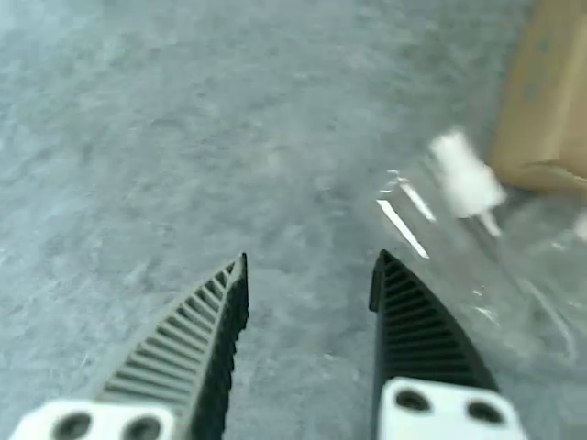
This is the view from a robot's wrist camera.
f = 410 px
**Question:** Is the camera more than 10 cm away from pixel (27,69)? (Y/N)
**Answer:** Y

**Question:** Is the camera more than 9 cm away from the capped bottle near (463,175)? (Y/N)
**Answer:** Y

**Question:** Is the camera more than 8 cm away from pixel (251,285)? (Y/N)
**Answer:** Y

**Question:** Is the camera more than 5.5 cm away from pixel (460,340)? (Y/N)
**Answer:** Y

